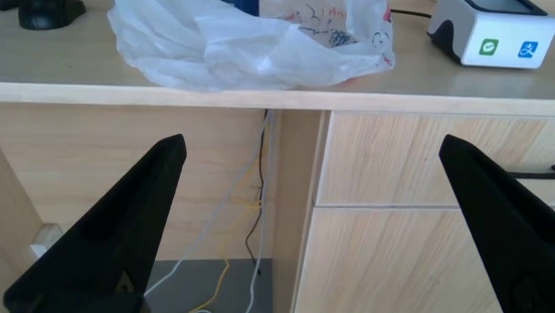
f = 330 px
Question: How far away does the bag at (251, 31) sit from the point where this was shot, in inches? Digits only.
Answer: 8.0

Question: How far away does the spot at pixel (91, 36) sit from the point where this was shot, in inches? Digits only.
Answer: 14.8

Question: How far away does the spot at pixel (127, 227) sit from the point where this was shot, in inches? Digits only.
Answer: 3.2

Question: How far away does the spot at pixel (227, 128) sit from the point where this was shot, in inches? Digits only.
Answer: 33.2

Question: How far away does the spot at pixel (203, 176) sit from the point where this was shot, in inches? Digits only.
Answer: 37.0

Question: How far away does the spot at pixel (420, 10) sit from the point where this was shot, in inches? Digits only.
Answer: 21.3

